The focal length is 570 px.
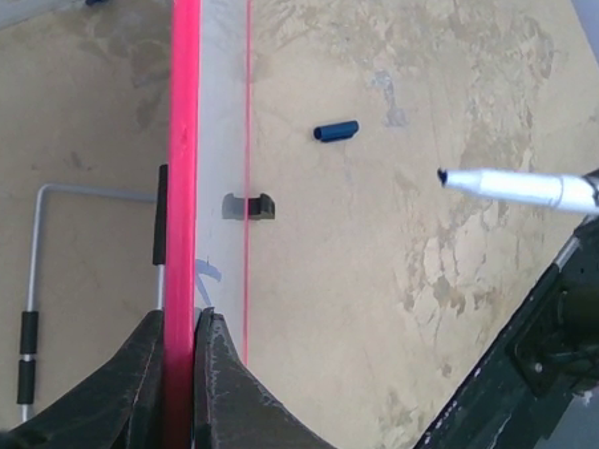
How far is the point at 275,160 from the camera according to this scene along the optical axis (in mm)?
459

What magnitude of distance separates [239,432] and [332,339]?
1.353 feet

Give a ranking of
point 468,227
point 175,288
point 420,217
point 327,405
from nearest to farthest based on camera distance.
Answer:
1. point 175,288
2. point 327,405
3. point 420,217
4. point 468,227

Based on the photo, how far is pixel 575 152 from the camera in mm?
719

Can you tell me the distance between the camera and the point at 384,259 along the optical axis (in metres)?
0.52

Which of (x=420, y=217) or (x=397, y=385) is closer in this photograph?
(x=397, y=385)

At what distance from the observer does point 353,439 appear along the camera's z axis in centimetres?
48.5

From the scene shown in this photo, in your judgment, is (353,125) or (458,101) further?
(458,101)

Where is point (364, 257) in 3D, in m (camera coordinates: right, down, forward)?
(0.054, 0.028, 0.508)

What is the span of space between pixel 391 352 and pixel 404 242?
0.10m

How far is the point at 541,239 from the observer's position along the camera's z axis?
66.5 centimetres

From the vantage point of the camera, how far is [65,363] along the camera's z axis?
0.35 m

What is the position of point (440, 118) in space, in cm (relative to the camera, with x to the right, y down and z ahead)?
(13.4, -10.2, 58.1)

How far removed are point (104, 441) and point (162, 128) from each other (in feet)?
1.17

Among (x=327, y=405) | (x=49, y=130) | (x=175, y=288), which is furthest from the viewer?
(x=327, y=405)

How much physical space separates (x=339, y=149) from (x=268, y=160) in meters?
0.07

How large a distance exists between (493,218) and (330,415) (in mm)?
277

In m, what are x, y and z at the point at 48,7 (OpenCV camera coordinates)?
(-0.164, -0.142, 0.354)

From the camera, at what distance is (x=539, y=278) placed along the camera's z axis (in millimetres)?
659

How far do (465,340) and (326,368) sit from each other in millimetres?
174

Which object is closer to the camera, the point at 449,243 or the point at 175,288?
the point at 175,288

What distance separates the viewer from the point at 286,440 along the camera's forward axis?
0.07 m

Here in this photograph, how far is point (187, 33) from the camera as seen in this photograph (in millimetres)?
122
